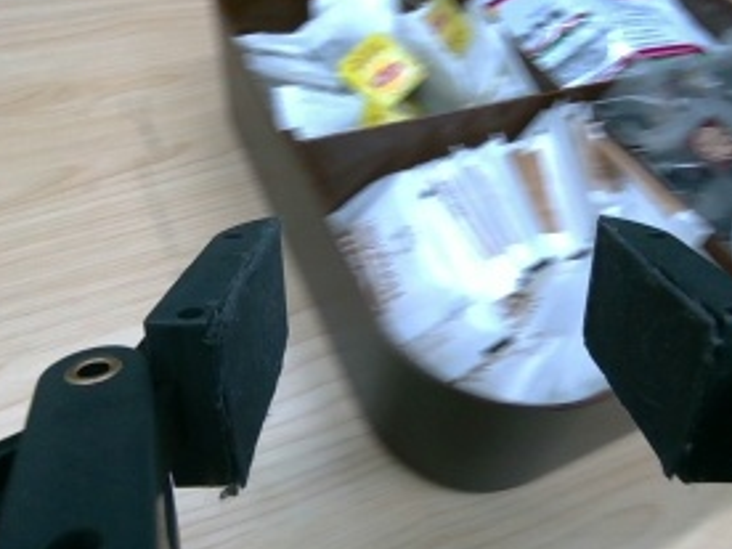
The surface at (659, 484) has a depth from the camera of 19 cm.
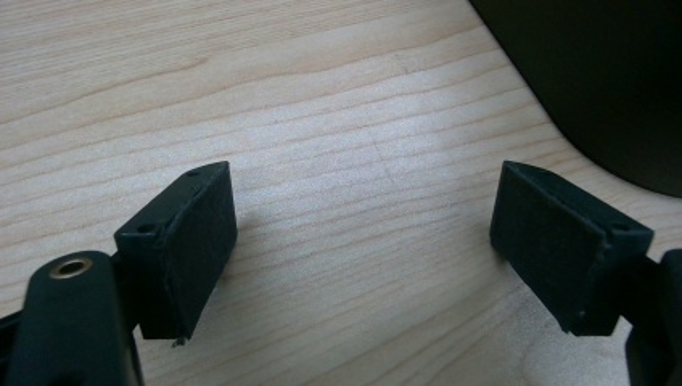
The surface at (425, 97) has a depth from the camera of 12 cm.
